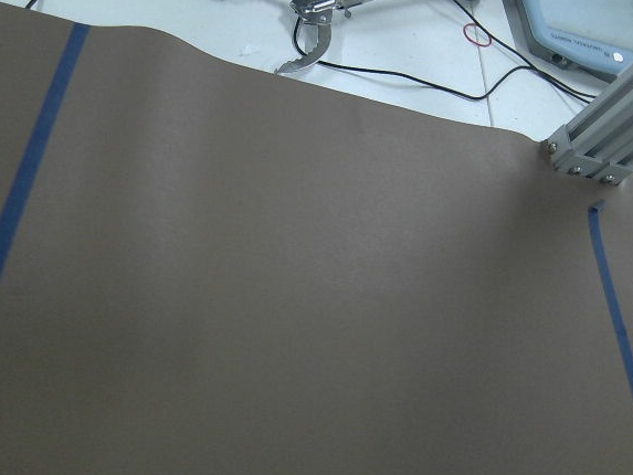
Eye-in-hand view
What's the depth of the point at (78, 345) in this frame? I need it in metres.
about 0.253 m
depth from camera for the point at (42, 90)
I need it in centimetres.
about 31.4 cm
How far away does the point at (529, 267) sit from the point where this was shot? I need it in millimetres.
about 366 mm
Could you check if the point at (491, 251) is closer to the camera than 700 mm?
yes
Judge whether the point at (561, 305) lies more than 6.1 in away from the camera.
yes
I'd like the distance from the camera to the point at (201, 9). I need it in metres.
about 0.543 m
